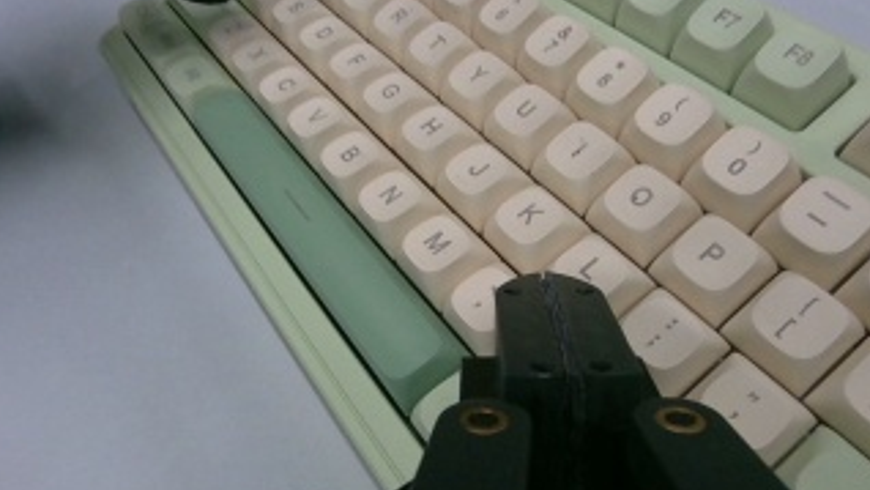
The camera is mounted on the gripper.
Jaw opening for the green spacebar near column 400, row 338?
1.7 cm.
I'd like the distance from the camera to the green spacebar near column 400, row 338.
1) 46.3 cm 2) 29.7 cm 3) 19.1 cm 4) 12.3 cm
4
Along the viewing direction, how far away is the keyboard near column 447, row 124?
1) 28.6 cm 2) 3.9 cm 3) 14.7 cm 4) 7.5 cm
3
